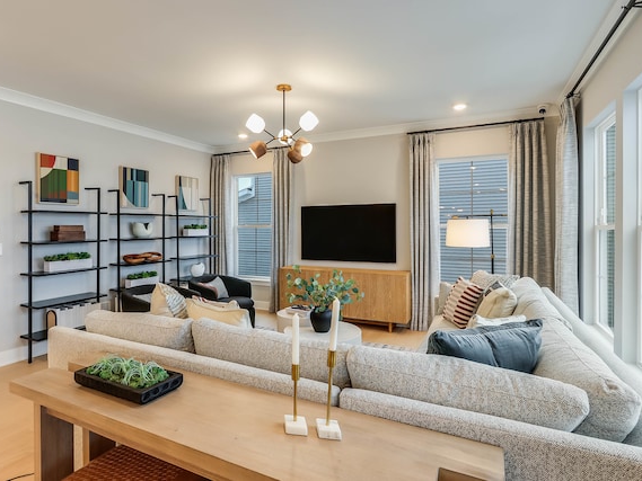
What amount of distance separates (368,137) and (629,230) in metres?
3.39

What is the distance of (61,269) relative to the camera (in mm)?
3942

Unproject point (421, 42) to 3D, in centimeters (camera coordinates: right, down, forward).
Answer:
(73, -145, 272)

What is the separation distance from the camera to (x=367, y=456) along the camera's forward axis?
103cm

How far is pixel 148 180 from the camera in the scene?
16.9ft

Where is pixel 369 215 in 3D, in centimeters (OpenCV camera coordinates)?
(67, -34, 513)

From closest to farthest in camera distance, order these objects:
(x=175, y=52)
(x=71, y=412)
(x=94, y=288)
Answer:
(x=71, y=412) < (x=175, y=52) < (x=94, y=288)

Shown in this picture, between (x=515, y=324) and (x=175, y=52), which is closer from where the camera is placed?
(x=515, y=324)

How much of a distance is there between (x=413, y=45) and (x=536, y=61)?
1111 millimetres

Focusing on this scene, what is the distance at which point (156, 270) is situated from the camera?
5294 millimetres

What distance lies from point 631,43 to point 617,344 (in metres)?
1.91

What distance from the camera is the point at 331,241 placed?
540cm

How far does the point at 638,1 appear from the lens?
2054 mm

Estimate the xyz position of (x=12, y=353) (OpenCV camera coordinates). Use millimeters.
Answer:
(-3057, 1121, 3798)

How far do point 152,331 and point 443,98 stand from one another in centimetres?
352

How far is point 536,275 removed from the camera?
4174 millimetres

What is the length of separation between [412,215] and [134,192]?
3.60 meters

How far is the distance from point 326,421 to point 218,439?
327 mm

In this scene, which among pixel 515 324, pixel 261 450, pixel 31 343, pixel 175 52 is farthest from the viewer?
pixel 31 343

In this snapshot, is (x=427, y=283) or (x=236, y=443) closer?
(x=236, y=443)

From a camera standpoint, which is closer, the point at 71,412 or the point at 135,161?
the point at 71,412

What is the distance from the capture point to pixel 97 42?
273cm

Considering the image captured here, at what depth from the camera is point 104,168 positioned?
15.1ft
